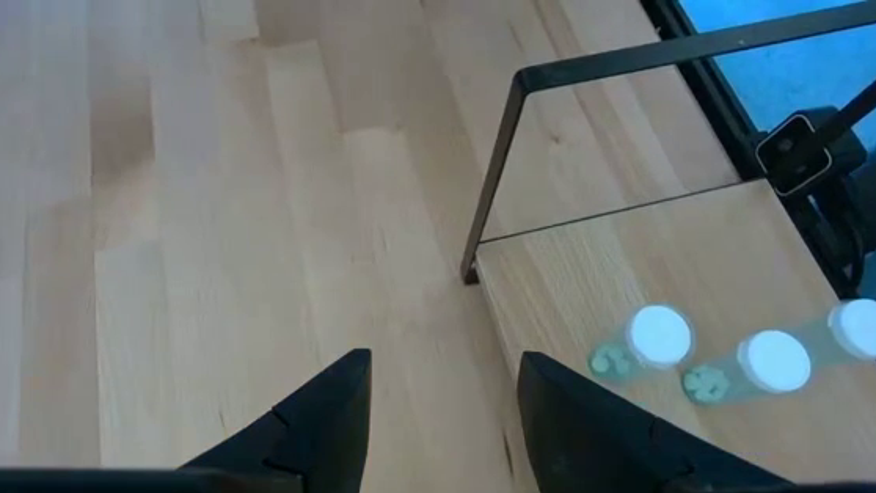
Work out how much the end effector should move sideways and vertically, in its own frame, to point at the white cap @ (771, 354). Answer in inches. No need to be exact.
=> It's 6 inches to the right and 2 inches down in the gripper's frame.
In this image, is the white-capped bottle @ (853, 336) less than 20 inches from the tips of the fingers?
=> yes
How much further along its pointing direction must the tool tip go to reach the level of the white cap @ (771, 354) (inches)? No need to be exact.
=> Approx. 4 inches.
